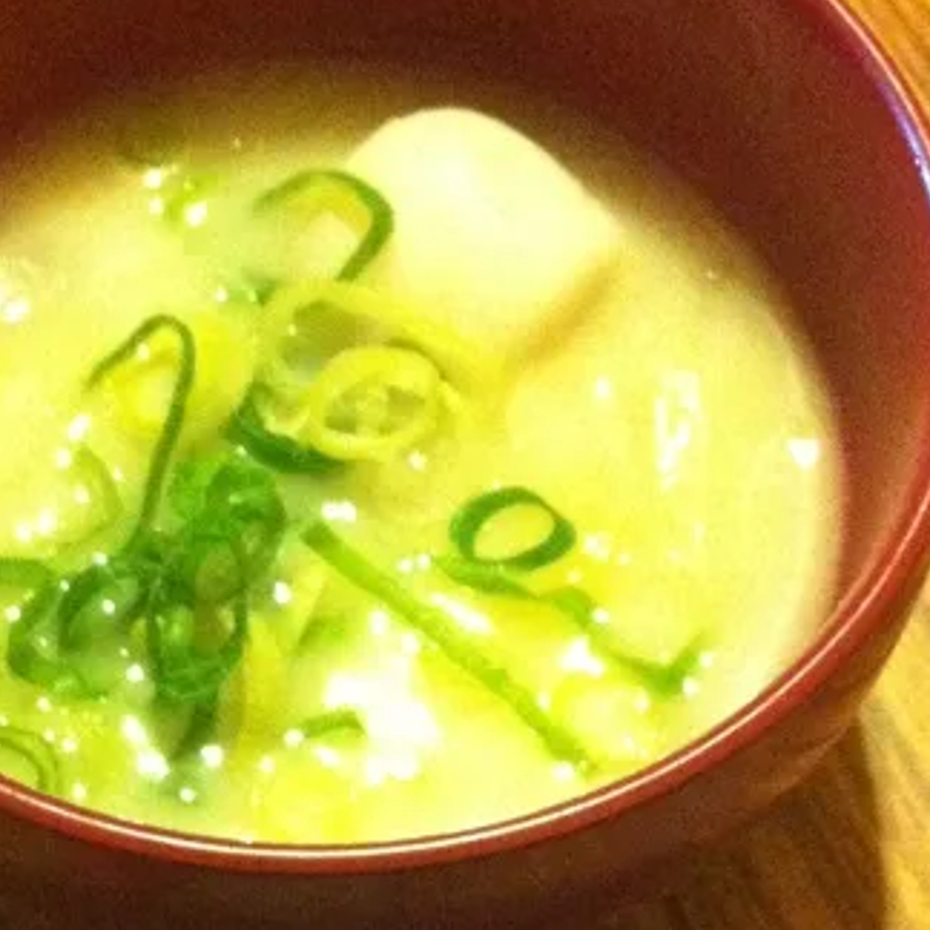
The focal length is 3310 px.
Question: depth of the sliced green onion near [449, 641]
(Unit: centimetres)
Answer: Around 29.8 centimetres

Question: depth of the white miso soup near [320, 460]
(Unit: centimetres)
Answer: Around 30.7 centimetres

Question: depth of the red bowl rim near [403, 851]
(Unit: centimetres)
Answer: Around 25.0 centimetres

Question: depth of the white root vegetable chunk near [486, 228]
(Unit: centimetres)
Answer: Around 31.4 centimetres

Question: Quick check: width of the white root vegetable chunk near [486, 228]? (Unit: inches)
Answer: Around 1.0 inches

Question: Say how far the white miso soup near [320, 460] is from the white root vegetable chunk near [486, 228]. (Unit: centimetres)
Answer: Around 2.8 centimetres

